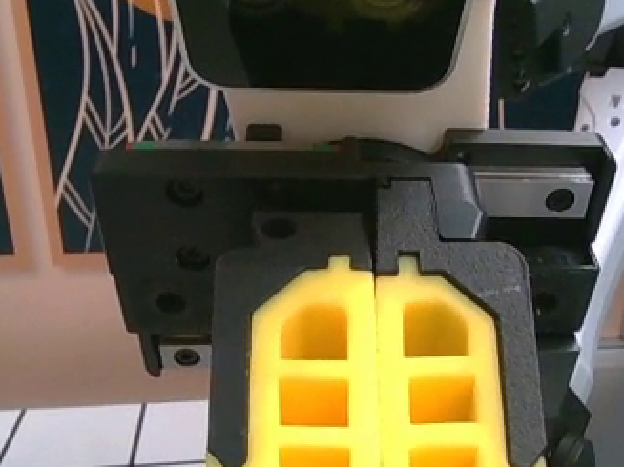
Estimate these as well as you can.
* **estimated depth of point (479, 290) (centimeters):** 12.2
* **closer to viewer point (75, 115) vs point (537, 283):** point (537, 283)
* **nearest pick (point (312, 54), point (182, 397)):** point (312, 54)
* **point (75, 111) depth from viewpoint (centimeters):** 66.5
